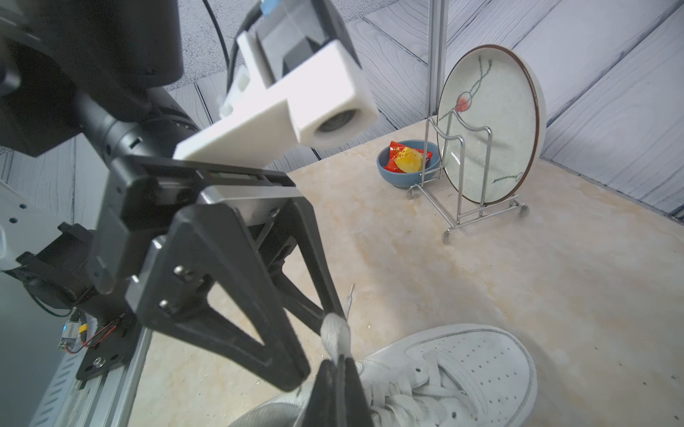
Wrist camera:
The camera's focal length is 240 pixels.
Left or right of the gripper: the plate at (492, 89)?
right
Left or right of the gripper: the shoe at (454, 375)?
right
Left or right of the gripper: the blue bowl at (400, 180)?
right
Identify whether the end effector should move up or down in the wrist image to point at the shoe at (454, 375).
down
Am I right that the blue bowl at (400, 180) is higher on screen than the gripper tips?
yes
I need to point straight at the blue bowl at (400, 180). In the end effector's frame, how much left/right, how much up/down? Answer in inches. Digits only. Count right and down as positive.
4.2, 1.2
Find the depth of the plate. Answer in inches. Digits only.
10.8
